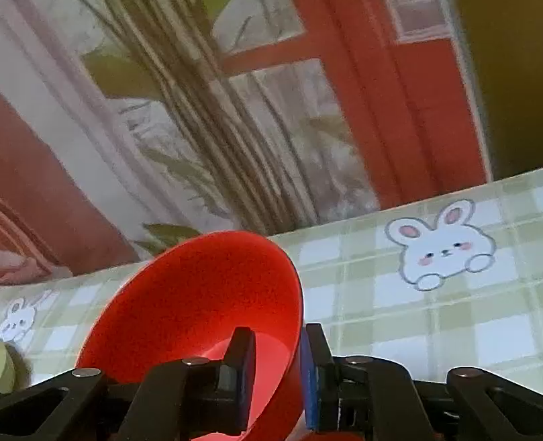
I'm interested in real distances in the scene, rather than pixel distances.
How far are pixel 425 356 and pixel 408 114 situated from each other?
20.6cm

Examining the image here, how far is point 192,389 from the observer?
0.09 meters

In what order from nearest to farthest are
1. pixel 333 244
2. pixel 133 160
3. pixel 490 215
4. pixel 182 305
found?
pixel 182 305 < pixel 490 215 < pixel 333 244 < pixel 133 160

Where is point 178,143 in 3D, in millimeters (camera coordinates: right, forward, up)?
(-88, 459, 72)

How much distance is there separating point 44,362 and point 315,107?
1.177 feet

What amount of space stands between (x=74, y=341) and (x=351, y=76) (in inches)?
14.15

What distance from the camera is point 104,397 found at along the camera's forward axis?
0.273 ft

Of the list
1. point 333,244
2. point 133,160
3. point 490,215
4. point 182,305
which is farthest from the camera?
point 133,160

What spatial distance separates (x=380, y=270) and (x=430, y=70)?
16.6cm

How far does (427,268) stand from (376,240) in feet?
0.20

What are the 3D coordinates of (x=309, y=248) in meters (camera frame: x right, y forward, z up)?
(0.033, 0.429, -0.024)

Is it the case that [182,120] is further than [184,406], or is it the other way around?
[182,120]

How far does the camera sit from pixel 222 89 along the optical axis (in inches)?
16.32

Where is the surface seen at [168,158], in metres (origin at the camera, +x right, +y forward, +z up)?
(-0.100, 0.473, 0.060)

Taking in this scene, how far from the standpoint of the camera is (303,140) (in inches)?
17.19

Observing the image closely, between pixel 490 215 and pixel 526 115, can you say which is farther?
pixel 526 115

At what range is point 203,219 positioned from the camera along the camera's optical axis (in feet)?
1.72

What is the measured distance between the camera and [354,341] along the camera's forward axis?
328mm

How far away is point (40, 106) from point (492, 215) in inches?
16.46

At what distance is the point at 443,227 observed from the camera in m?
0.38

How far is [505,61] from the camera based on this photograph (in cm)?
39.8

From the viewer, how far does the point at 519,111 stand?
42.2 cm

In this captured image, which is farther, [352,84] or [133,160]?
[133,160]
